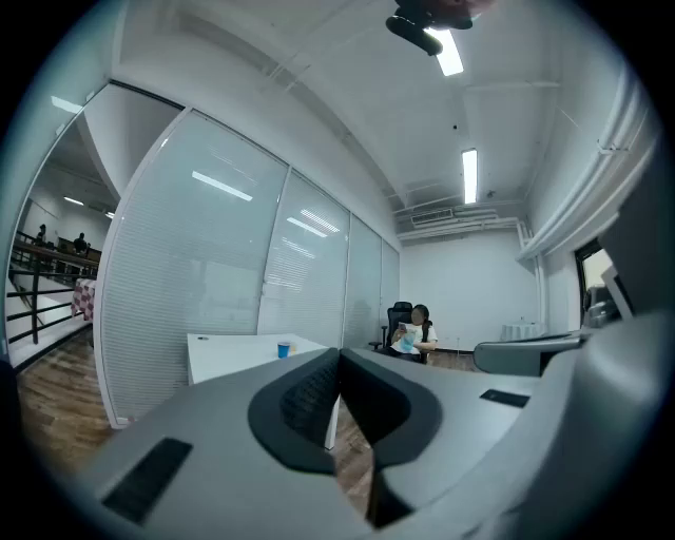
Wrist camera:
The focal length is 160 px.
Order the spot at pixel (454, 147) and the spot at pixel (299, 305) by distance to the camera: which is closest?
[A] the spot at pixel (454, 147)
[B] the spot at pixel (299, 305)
[B]
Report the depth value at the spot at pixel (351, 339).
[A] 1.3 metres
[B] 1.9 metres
[B]
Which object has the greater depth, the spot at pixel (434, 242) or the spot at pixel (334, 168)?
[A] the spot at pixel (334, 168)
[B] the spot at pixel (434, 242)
[B]
